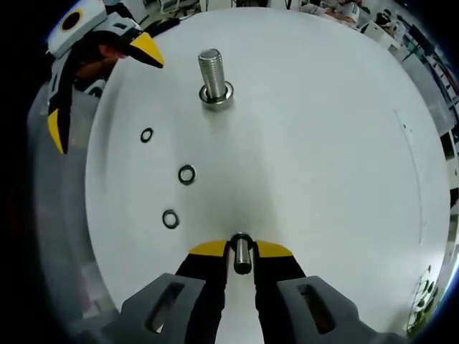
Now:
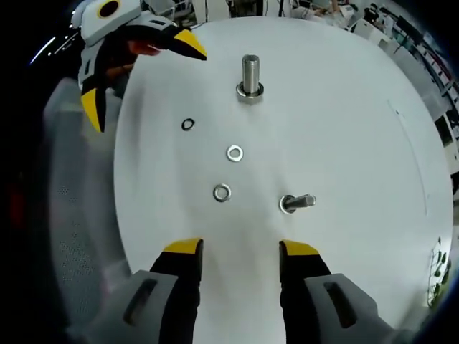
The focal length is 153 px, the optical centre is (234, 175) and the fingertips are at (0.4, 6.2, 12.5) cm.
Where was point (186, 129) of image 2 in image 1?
[145, 140]
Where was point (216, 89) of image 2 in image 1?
[183, 92]
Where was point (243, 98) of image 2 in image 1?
[207, 104]
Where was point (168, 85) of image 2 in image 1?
[138, 88]
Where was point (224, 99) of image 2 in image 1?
[189, 105]
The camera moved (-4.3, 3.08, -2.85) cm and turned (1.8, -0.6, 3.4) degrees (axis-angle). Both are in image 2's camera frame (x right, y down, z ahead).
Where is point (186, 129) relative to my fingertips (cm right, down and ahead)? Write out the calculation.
In image 1: (145, 140)
Lens distortion: too large to triangulate
Estimated depth ≈ 18.4 cm
Right of the camera ≈ -6.2 cm
Down from the camera ≈ -6.0 cm
Offset = (right, down, depth) - fingertips = (-6.2, -6.0, 18.4) - (0.4, 6.2, 12.5) = (-6.6, -12.2, 5.9) cm
Between the fingers? no
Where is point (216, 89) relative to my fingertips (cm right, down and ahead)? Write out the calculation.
In image 1: (183, 92)
Lens distortion: too large to triangulate
Estimated depth ≈ 19.8 cm
Right of the camera ≈ -2.6 cm
Down from the camera ≈ -12.7 cm
Offset = (right, down, depth) - fingertips = (-2.6, -12.7, 19.8) - (0.4, 6.2, 12.5) = (-3.0, -18.9, 7.3) cm
Between the fingers? no
